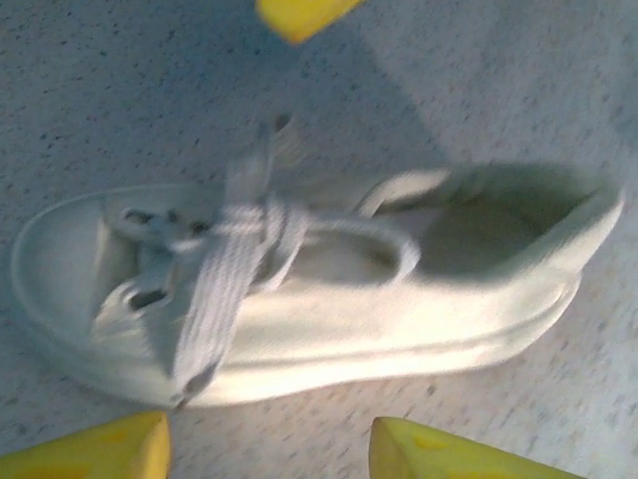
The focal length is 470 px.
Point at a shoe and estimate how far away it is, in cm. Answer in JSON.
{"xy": [236, 291], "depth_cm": 14.8}
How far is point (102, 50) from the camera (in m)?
0.309
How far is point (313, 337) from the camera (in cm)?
17.5
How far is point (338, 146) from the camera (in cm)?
26.8
